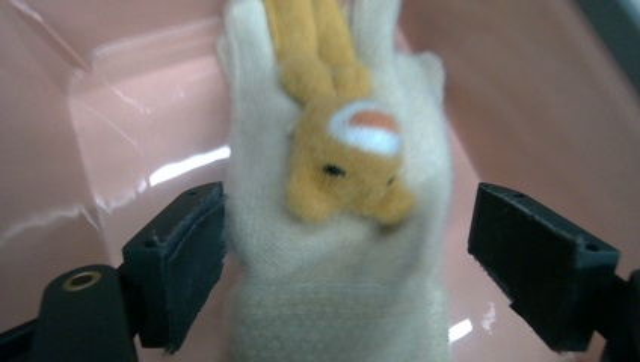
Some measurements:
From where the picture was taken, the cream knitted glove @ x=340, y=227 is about 114 mm away.
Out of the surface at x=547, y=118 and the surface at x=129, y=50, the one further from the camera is the surface at x=129, y=50.
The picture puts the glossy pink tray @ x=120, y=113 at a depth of 154 mm.
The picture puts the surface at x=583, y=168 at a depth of 120 mm.
